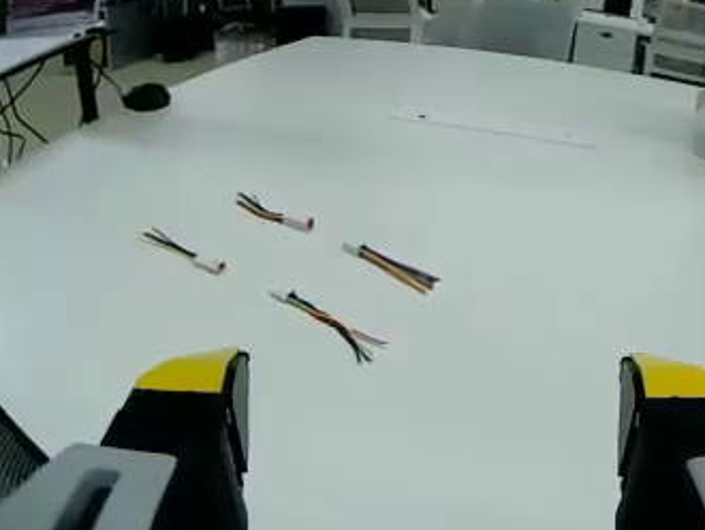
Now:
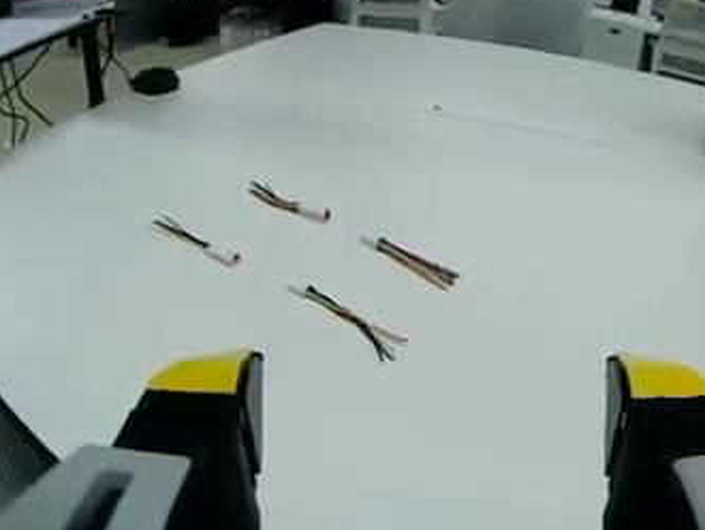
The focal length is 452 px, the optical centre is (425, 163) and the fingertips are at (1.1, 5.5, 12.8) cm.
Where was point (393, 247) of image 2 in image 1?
[374, 253]
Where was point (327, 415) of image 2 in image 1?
[309, 417]
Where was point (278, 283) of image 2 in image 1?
[261, 289]
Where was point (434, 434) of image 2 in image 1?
[414, 435]
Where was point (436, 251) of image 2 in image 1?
[416, 258]
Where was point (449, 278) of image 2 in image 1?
[429, 282]
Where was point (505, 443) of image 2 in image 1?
[485, 444]
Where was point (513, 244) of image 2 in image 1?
[496, 248]
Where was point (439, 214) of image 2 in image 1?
[423, 221]
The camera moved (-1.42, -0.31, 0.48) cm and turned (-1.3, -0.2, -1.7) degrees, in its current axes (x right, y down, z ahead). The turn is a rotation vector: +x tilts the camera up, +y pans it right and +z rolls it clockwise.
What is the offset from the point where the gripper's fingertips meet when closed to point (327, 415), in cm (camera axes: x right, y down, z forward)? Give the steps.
Same point in image 1: (309, 417)
Lens distortion: too large to triangulate
Depth: about 20.7 cm
Right of the camera: about -5.1 cm
Down from the camera: about 13.3 cm
From the fingertips = (right, down, depth) - fingertips = (-5.1, 13.3, 20.7) - (1.1, 5.5, 12.8) = (-6.2, 7.8, 7.9) cm
Would the fingertips close on that exact spot? no
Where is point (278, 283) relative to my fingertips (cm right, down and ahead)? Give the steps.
Same point in image 1: (261, 289)
Lens distortion: too large to triangulate
Depth: about 29.6 cm
Right of the camera: about -10.2 cm
Down from the camera: about 8.4 cm
From the fingertips = (right, down, depth) - fingertips = (-10.2, 8.4, 29.6) - (1.1, 5.5, 12.8) = (-11.3, 2.9, 16.8) cm
Would the fingertips close on that exact spot? no
